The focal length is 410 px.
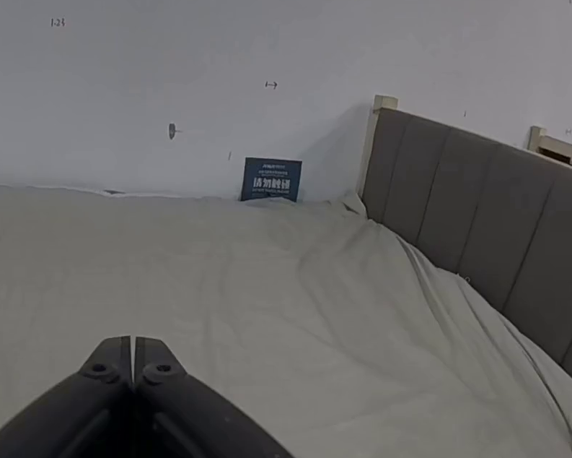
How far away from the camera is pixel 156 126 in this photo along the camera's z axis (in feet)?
3.457

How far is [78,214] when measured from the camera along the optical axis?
851 mm

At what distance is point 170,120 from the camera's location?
3.478 feet

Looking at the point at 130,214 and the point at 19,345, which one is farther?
the point at 130,214

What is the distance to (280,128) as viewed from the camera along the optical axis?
1174mm

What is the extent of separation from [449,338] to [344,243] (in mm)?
364

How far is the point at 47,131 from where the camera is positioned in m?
0.957

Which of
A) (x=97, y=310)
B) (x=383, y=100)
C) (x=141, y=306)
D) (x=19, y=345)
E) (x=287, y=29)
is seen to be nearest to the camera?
(x=19, y=345)

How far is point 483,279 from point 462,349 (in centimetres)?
18.0

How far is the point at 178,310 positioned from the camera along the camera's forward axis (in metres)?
0.608

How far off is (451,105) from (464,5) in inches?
13.35

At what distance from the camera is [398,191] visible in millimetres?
1034

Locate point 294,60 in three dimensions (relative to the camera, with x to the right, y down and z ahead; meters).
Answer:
(0.043, -0.467, 1.108)

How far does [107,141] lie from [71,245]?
431 mm

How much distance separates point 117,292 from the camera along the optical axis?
609mm

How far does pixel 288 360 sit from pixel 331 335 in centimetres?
9.4

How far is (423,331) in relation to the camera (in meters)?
0.654

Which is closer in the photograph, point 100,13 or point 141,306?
point 141,306

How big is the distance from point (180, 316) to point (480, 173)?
61.4 centimetres

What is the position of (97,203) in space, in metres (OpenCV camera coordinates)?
(-0.466, -0.058, 0.946)

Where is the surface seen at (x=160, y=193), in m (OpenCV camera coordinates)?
(-0.357, -0.098, 1.134)

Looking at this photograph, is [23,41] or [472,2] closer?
[23,41]

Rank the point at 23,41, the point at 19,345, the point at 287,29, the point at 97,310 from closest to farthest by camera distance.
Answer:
the point at 19,345
the point at 97,310
the point at 23,41
the point at 287,29
